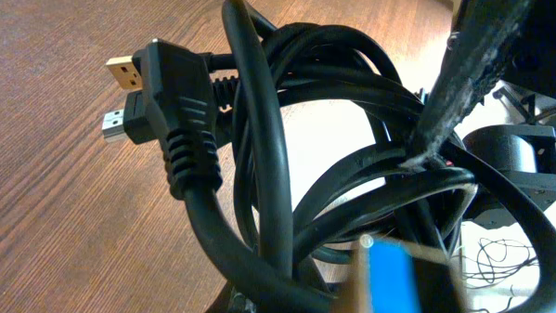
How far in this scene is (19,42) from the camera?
0.939ft

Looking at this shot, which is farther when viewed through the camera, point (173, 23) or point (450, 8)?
point (450, 8)

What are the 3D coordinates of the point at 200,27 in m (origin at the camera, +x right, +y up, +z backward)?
(-0.097, 0.160, -0.374)

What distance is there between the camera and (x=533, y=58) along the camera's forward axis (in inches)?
4.20

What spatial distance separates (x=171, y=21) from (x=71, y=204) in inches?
9.16

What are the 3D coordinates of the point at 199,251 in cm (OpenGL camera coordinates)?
(-7.4, -8.8, -28.3)

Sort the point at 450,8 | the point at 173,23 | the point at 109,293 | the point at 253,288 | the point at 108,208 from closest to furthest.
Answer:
1. the point at 253,288
2. the point at 109,293
3. the point at 108,208
4. the point at 173,23
5. the point at 450,8

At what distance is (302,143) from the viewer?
372 mm

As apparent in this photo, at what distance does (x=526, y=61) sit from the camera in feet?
0.356

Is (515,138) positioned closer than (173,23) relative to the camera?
Yes

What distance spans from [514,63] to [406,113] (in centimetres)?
4.7

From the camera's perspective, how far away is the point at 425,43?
0.573m

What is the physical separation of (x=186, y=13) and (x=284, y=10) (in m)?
0.149

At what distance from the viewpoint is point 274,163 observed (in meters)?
0.069

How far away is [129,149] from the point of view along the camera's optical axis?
11.43 inches

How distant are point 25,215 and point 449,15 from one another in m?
0.802

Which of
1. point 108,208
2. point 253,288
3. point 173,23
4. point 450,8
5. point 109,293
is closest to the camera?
point 253,288

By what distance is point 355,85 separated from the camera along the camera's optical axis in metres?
0.108

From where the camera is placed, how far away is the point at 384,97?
0.109m

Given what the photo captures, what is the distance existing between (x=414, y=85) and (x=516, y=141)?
10.70 inches

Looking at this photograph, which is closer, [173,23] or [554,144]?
[554,144]

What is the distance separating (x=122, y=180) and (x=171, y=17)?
0.209 m

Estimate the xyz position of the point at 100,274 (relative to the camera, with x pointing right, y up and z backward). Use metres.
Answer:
(-0.145, -0.096, -0.247)
